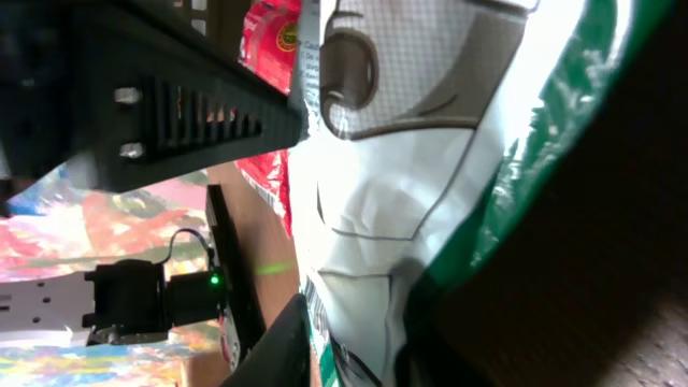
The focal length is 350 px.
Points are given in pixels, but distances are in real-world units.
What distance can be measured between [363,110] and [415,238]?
0.034 metres

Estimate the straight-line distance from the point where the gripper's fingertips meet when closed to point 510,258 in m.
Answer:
0.060

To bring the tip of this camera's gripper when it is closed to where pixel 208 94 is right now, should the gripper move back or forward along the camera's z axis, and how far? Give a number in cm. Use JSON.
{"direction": "forward", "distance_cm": 3.2}

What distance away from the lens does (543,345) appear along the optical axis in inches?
4.17

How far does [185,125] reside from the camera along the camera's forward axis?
13.0cm

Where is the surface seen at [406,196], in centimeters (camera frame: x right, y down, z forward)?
(1.6, 0.1, 8.6)

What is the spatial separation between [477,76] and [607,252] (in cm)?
5.8

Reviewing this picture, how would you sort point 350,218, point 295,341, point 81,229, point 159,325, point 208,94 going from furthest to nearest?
point 81,229, point 159,325, point 208,94, point 350,218, point 295,341

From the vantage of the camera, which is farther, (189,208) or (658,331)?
(189,208)

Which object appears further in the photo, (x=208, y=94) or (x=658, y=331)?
(x=208, y=94)

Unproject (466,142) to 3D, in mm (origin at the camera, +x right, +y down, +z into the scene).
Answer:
(29, -12, 82)

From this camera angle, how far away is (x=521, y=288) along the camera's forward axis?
111mm

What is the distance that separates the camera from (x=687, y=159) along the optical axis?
7.5cm

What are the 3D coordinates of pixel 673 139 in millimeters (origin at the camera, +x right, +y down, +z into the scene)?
(74, -12, 77)

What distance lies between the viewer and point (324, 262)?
8.8 centimetres

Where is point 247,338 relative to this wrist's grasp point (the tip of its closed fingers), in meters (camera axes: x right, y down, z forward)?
(-0.102, 0.126, 0.287)

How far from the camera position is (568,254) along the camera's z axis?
9.8cm

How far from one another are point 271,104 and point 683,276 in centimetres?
12.9

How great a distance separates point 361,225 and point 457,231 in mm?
24

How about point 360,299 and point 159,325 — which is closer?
point 360,299

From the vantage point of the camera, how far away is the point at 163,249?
1.089 metres

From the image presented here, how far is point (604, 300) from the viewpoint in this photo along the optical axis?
3.57 inches

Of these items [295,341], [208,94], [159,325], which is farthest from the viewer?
[159,325]

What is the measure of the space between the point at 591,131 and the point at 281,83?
0.163 metres

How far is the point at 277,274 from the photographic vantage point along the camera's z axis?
33.4 cm

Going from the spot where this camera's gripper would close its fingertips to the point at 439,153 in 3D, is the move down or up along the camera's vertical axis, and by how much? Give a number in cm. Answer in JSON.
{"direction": "up", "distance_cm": 4.4}

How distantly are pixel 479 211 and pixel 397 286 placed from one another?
28 millimetres
